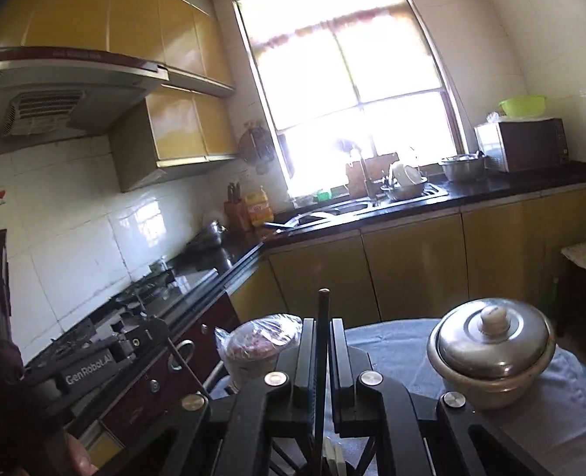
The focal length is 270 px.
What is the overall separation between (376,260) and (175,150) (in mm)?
1040

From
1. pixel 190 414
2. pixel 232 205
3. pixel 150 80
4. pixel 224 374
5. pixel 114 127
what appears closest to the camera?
pixel 190 414

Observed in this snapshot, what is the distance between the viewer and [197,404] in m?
0.07

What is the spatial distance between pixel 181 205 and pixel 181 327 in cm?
105.9

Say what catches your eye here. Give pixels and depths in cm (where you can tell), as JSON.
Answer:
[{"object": "lidded metal pot", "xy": [493, 345], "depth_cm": 27.5}, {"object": "dark chopstick", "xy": [321, 384]}]

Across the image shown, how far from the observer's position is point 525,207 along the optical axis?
795 mm

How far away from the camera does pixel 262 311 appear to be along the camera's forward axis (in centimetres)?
105.7

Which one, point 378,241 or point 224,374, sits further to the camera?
point 378,241

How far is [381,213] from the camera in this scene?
102.2 cm

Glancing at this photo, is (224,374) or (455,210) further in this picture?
(455,210)

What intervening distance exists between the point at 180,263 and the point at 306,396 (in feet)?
4.70

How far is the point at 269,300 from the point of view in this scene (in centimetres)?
113.8

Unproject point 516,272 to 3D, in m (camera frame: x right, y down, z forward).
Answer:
(0.979, 0.137, 0.869)

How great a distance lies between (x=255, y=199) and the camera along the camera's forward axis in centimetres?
168.5

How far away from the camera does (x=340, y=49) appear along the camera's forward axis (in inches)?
54.62

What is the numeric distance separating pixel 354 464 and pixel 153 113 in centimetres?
137.2

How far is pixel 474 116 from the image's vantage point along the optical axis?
3.884 ft

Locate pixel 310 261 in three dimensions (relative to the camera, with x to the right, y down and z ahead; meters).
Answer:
(0.074, 0.103, 1.164)
